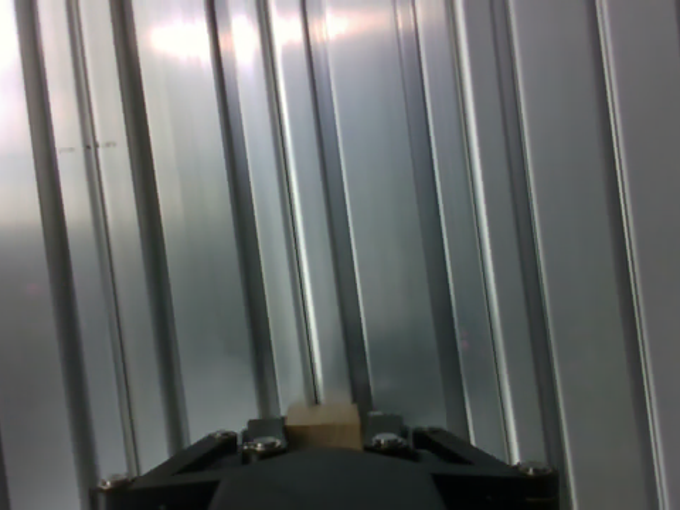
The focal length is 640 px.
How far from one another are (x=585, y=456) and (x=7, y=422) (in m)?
0.249

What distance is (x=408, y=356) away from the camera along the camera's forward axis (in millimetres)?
277

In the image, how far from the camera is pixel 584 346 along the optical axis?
0.279 meters

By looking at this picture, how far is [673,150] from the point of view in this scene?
0.908 feet

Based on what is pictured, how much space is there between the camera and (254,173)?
274 mm

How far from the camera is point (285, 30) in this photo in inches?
10.73

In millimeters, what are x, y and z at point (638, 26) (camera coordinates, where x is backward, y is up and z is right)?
(-275, 98, 127)

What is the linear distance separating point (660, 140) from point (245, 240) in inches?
7.22

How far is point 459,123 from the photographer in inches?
10.83

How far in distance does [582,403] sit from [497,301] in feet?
0.189

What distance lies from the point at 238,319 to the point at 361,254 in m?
0.060

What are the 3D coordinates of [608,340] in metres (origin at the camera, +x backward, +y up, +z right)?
(-0.279, -0.037, 0.116)

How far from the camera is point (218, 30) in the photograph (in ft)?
0.893

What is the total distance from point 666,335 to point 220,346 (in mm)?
193

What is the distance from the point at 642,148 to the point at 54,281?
0.848 feet

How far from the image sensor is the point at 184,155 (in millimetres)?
274

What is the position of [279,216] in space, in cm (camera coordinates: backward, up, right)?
(-27.5, 1.7, -2.6)

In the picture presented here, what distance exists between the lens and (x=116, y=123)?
0.272 metres
